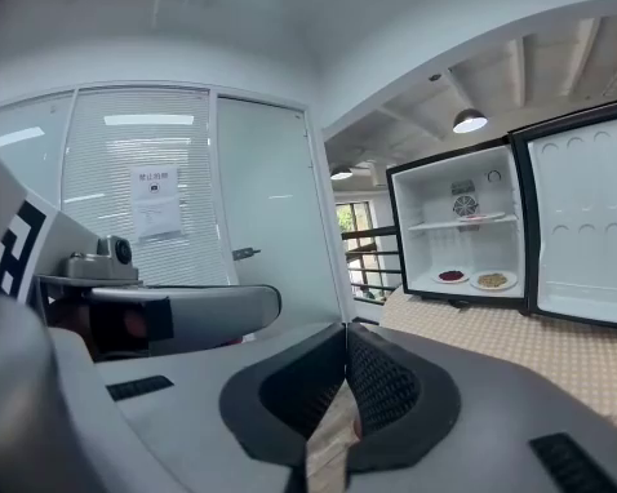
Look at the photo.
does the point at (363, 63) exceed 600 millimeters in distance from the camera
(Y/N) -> Y
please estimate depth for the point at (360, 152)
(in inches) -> 175.9
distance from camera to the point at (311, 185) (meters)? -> 1.853
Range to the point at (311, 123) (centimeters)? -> 181.0
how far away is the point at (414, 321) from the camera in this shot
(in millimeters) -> 527
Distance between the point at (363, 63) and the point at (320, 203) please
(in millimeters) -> 1435
